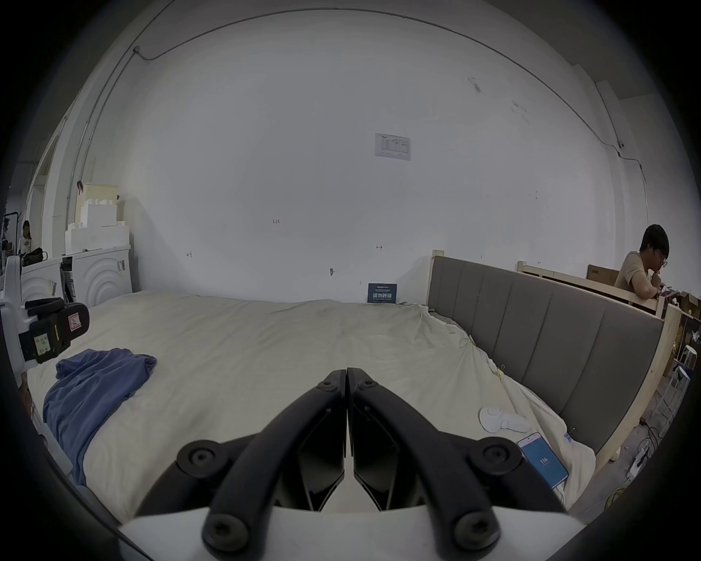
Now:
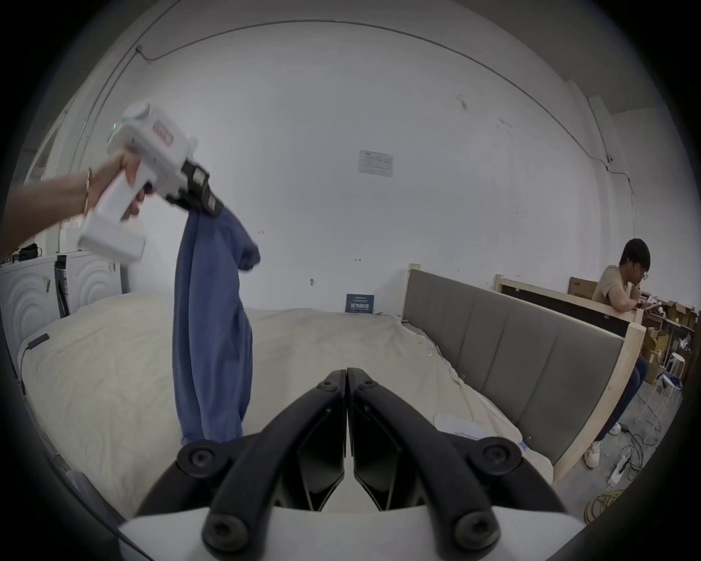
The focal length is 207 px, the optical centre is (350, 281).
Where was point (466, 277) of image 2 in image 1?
[489, 263]
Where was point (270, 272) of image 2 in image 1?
[286, 262]
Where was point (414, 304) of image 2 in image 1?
[441, 292]
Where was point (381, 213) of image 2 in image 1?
[401, 198]
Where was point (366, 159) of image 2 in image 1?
[382, 142]
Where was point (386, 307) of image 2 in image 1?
[409, 296]
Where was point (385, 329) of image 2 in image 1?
[413, 319]
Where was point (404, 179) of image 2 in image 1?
[423, 162]
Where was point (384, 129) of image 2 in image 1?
[399, 112]
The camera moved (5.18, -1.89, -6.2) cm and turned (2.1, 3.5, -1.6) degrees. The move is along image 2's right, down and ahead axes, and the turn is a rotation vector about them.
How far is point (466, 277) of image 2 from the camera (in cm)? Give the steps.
In image 1: (489, 263)
Lens distortion: too large to triangulate
Depth by eye ≈ 139.3 cm
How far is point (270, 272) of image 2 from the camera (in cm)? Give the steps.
In image 1: (286, 262)
Lens distortion: small
With the camera's turn undone = (286, 262) rotated by (-2.1, -3.5, 1.6) degrees = (273, 267)
Shift in y = 267 - 272 = -5 px, too small to triangulate
Depth by eye ≈ 121.4 cm
